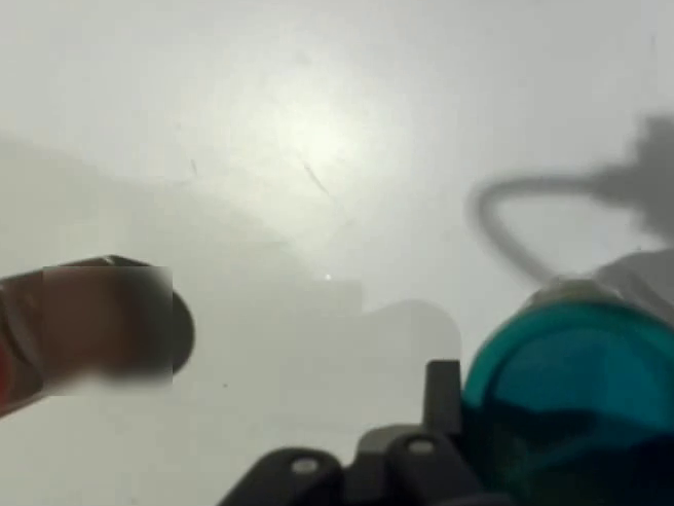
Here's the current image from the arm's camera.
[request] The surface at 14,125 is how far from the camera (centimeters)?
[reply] 34.3 centimeters
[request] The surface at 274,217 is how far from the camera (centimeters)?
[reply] 32.3 centimeters
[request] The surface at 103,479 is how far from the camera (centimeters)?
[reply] 35.5 centimeters
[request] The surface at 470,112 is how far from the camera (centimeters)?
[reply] 30.1 centimeters
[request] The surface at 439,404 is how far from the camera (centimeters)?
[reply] 14.0 centimeters
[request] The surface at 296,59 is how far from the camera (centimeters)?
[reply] 31.3 centimeters
